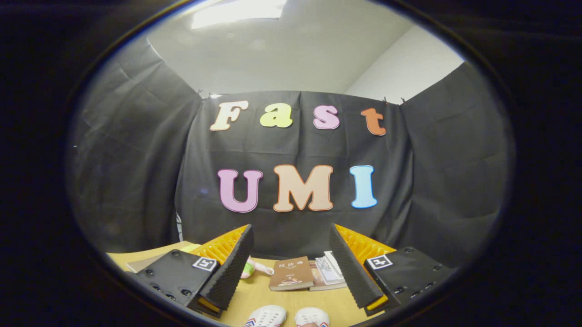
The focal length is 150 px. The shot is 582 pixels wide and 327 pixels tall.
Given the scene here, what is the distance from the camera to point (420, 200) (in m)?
0.746

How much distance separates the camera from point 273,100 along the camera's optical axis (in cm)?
111.6

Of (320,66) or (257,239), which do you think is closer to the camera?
(257,239)

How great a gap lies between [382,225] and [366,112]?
1006mm

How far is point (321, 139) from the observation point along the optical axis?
1004 mm

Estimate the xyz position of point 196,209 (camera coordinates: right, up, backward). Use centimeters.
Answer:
(-70.5, -32.7, -86.3)

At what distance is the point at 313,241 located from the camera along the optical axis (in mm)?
832

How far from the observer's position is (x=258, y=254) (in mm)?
816

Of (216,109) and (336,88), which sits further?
(336,88)

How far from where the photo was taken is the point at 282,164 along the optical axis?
963mm

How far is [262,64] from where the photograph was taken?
71.31 inches

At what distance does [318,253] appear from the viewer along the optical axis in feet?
2.644

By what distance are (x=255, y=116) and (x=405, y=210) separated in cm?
139.2

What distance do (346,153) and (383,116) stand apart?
0.570 meters

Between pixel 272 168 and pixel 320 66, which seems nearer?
pixel 272 168

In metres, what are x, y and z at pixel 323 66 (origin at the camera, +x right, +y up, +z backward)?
(0.495, 2.003, -1.931)

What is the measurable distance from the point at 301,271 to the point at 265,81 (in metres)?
2.980
